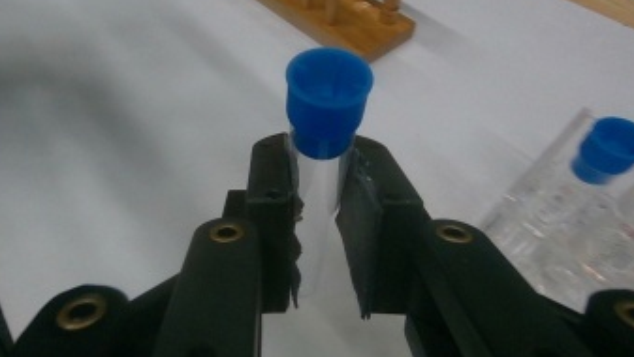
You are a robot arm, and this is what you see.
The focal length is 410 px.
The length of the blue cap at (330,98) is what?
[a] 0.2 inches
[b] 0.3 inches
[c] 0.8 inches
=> [c]
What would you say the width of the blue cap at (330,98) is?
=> 0.5 inches
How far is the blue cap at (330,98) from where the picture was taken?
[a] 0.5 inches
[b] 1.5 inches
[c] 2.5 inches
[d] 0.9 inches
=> [c]
